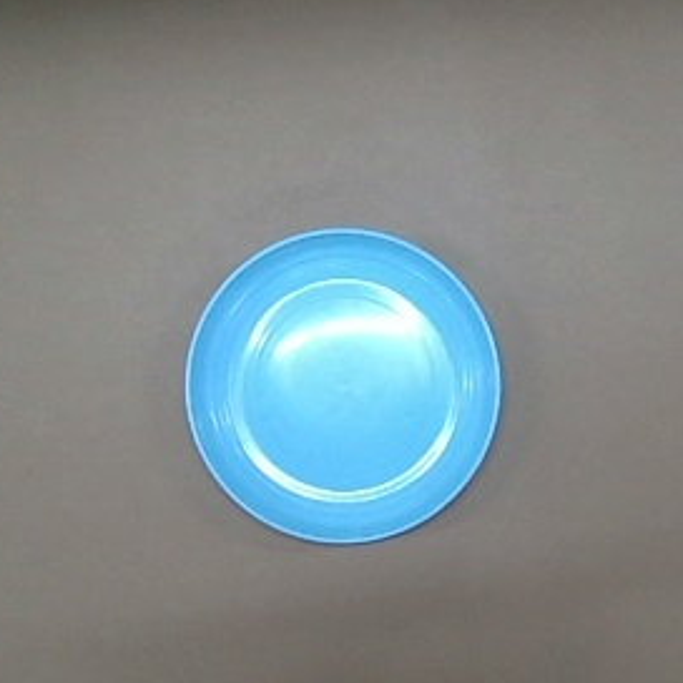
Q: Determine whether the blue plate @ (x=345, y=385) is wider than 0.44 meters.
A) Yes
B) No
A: B
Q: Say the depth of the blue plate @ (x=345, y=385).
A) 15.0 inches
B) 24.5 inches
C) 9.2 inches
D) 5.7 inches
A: B
